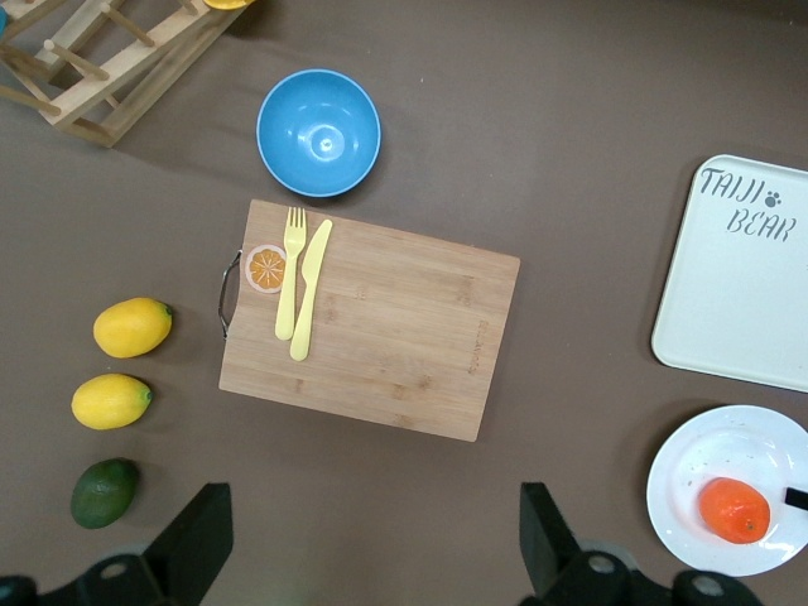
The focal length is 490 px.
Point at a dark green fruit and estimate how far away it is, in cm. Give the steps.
Location: (105, 489)
Edge pixels: (78, 479), (129, 505)
Apparent span = √((129 − 78)² + (505 − 479)²) = 57 px
Real span ≈ 6.6 cm
Depth = focal length × real span / apparent span = 490 × 6.6 / 57 = 56.7 cm
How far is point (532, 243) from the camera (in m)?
0.60
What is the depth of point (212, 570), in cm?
13.5
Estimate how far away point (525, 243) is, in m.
0.60
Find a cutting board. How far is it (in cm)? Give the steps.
Location: (410, 306)
Edge pixels: (238, 294), (498, 352)
Apparent span = √((498 − 238)² + (352 − 294)²) = 266 px
Real span ≈ 32.5 cm
Depth = focal length × real span / apparent span = 490 × 32.5 / 266 = 59.9 cm
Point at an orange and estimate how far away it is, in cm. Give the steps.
Location: (734, 510)
Edge pixels: (721, 536), (747, 484)
Apparent span = √((747 − 721)² + (536 − 484)²) = 58 px
Real span ≈ 7.3 cm
Depth = focal length × real span / apparent span = 490 × 7.3 / 58 = 61.7 cm
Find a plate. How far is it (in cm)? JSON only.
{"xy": [753, 445], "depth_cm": 63.1}
